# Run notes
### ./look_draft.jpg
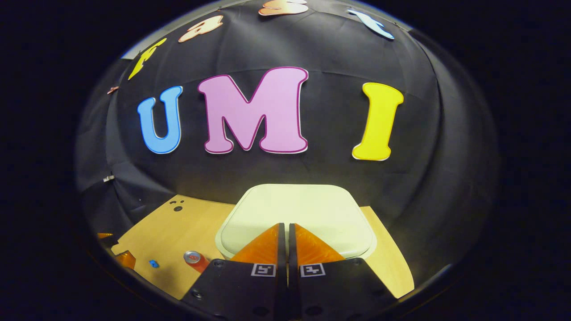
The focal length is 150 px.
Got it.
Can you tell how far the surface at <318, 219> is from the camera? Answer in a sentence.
I'd say 188 millimetres.

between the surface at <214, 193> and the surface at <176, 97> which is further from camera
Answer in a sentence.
It would be the surface at <214, 193>.

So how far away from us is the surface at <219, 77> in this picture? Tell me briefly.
Looks like 331 millimetres.

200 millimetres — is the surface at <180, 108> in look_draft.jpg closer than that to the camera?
no

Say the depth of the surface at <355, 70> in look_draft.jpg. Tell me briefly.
301 millimetres, roughly.

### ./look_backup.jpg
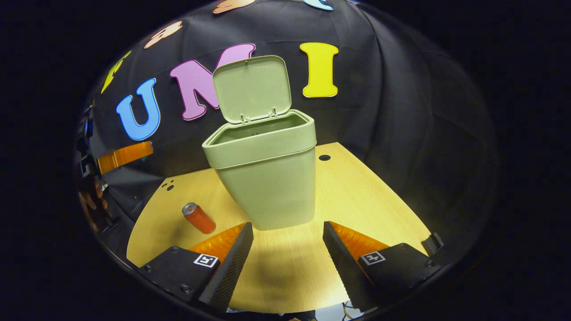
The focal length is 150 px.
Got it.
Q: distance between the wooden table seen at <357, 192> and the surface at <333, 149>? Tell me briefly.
Around 333 millimetres.

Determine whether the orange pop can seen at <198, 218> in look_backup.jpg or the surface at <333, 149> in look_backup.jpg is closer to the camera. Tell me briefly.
The orange pop can seen at <198, 218> in look_backup.jpg.

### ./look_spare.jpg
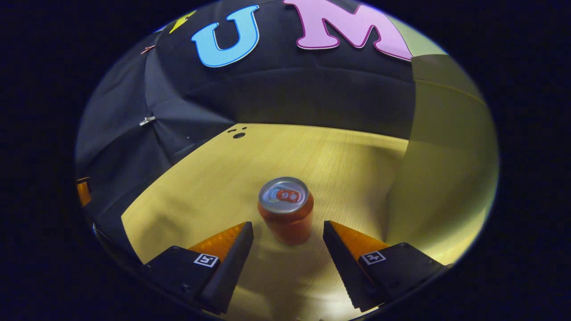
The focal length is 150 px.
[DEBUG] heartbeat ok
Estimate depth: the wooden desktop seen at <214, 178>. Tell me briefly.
Somewhere near 361 millimetres.

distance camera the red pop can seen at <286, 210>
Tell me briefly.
Looks like 128 millimetres.

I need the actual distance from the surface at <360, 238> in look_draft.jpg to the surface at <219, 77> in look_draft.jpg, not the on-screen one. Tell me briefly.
Around 550 millimetres, point to point.

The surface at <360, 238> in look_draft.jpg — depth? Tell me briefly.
Approximately 137 millimetres.

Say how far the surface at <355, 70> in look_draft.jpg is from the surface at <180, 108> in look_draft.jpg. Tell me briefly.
Looks like 606 millimetres.

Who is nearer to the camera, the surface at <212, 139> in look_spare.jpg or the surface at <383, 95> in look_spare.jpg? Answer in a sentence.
The surface at <383, 95> in look_spare.jpg is closer to the camera.

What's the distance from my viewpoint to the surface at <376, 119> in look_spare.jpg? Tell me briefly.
Looks like 391 millimetres.

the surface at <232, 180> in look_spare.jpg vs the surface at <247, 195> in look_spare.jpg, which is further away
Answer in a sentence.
The surface at <232, 180> in look_spare.jpg is the more distant one.

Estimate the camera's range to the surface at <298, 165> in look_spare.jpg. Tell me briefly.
Maybe 360 millimetres.

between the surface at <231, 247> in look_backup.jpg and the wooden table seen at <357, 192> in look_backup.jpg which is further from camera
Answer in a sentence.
It would be the wooden table seen at <357, 192> in look_backup.jpg.

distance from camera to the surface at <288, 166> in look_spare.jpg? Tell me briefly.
362 millimetres.

